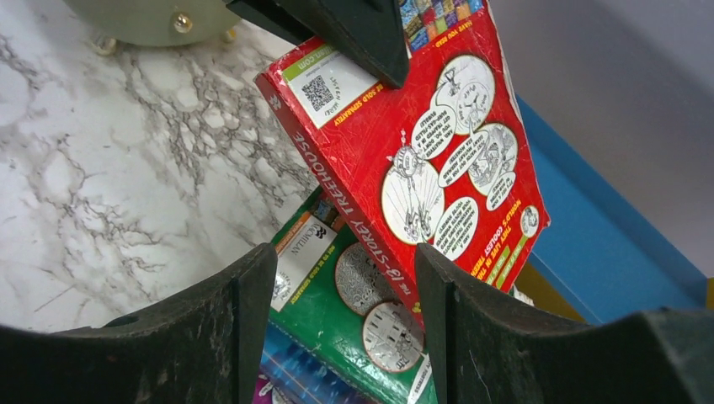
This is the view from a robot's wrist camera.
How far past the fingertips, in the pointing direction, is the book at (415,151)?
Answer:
About 63 millimeters
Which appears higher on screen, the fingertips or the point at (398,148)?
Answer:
The point at (398,148)
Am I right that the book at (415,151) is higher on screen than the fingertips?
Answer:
Yes
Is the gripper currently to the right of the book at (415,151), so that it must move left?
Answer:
No
